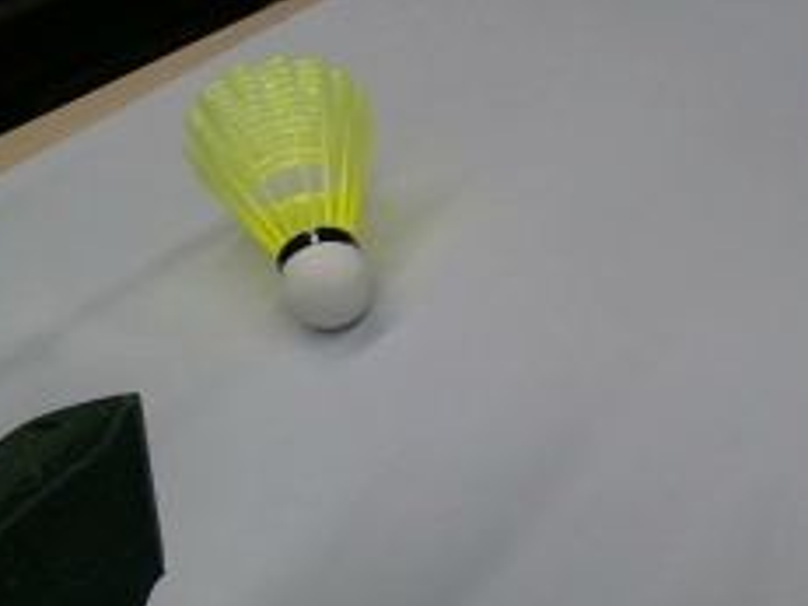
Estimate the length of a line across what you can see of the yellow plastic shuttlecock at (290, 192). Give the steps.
Real size ≈ 5.0 cm
Endpoints: (211, 192), (362, 192)
Apparent size = 362 - 211 = 151 px
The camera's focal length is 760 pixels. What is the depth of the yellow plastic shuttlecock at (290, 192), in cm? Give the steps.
Distance = focal length × real size / apparent size = 760 × 5.0 / 151 = 25.2 cm
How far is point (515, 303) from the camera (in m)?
0.24
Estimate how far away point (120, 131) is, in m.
0.34
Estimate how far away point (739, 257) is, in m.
0.24
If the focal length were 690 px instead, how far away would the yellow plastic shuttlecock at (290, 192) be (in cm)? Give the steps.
Distance = focal length × real size / apparent size = 690 × 5.0 / 151 = 22.8 cm
